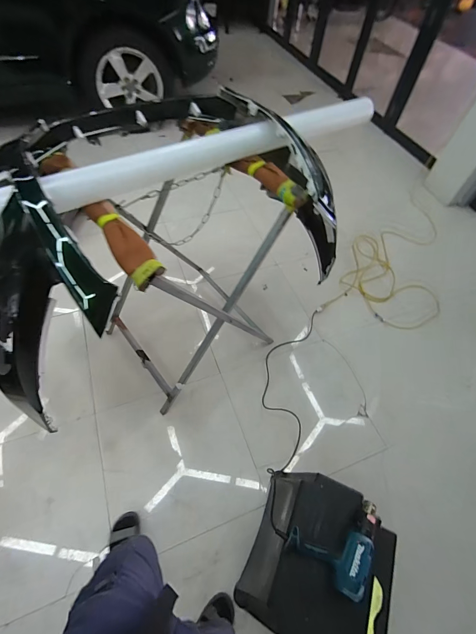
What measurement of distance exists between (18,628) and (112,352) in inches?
38.48

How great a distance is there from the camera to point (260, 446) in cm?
136.3

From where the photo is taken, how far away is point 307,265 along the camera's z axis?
1996mm

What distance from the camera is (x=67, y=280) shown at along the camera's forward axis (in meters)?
0.617

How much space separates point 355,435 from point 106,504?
1182 mm

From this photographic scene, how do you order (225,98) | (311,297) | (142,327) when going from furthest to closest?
(311,297) > (142,327) > (225,98)

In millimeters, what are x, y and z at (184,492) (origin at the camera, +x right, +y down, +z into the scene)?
(-220, 731, 1263)

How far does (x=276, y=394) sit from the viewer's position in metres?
1.481

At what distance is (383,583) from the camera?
963 millimetres

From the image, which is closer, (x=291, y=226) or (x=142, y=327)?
(x=142, y=327)

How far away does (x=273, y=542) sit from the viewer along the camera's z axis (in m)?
0.962

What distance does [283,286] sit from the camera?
1.835 meters

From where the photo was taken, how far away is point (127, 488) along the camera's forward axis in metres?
1.211

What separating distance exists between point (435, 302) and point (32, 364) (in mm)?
2121

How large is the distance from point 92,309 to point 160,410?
2.933ft

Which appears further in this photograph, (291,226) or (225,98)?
(291,226)

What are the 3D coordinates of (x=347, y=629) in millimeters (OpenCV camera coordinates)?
(274, 783, 762)

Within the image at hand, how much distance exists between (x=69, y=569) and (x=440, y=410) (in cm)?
183.9

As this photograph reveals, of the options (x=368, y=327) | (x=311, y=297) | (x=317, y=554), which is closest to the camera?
(x=317, y=554)

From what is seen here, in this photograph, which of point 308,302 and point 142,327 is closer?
point 142,327

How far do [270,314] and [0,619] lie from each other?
1639 mm

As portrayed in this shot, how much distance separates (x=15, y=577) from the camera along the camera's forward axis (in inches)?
40.23

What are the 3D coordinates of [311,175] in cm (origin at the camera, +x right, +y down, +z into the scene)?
(20.9, -40.0, 86.1)
